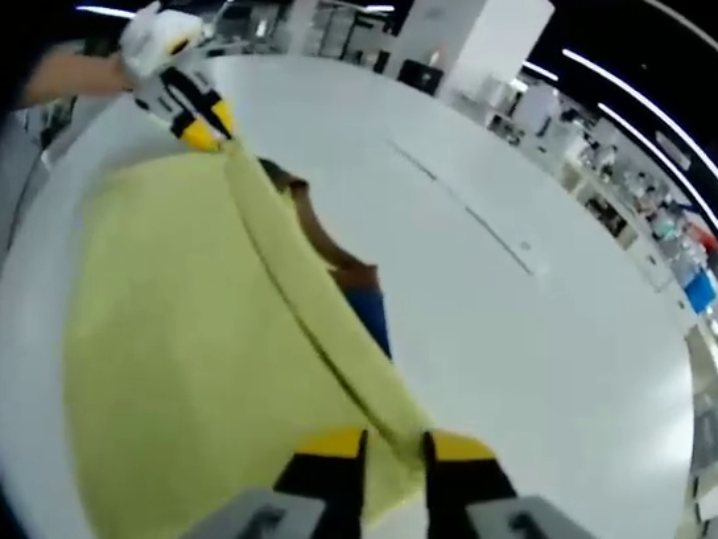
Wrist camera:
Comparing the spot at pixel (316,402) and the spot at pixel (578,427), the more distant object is the spot at pixel (578,427).
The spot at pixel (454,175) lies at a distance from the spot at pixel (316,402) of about 14 inches.
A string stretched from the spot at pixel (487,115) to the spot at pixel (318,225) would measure 119 inches.
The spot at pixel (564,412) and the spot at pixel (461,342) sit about 4 inches from each other.
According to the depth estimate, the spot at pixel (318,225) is 8 inches from the camera.
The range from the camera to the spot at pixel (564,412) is 6 inches.
